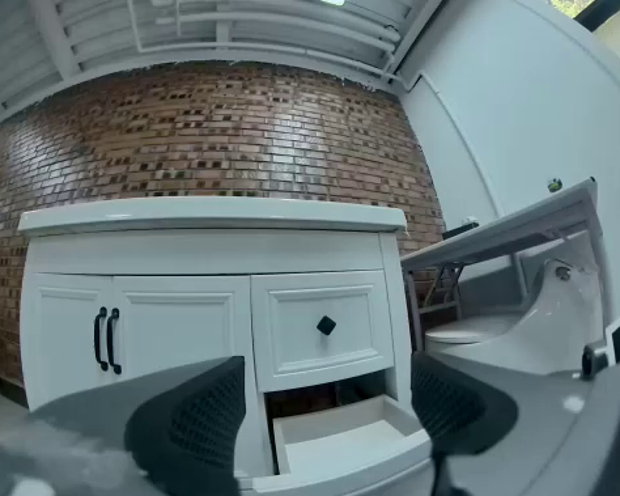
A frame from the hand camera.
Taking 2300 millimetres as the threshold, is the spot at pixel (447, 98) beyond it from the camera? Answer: No
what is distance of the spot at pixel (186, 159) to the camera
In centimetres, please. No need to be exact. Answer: ~92 centimetres
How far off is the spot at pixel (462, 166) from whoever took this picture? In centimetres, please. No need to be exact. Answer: ~98 centimetres
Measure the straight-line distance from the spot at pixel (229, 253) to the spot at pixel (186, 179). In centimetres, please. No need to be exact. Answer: ~78 centimetres
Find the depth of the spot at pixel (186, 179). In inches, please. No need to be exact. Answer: ~35 inches
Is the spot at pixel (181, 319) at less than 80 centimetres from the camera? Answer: Yes
